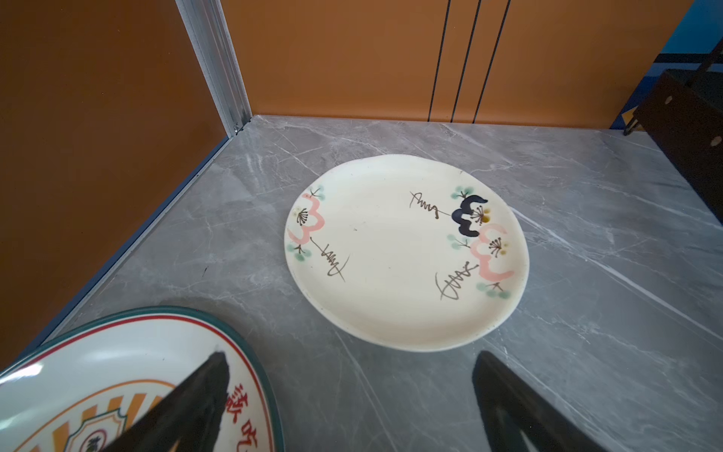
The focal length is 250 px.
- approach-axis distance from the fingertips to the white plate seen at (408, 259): 0.113 m
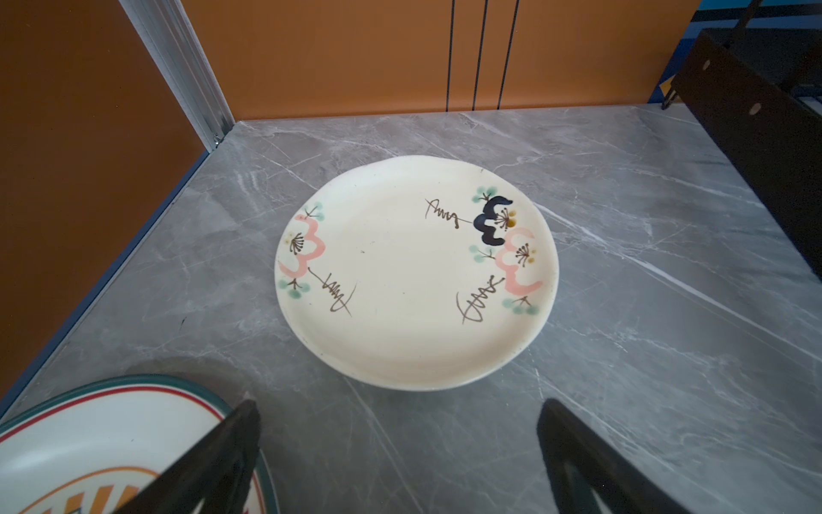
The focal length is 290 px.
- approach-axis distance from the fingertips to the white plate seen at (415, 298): 0.099 m
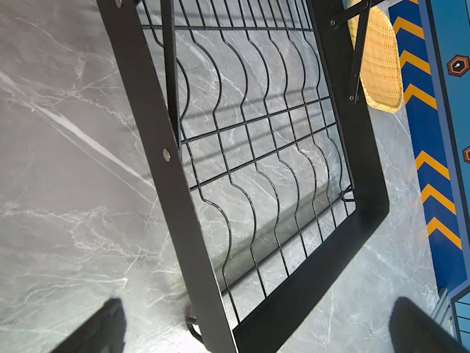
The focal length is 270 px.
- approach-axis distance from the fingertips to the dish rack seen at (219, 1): 0.269 m
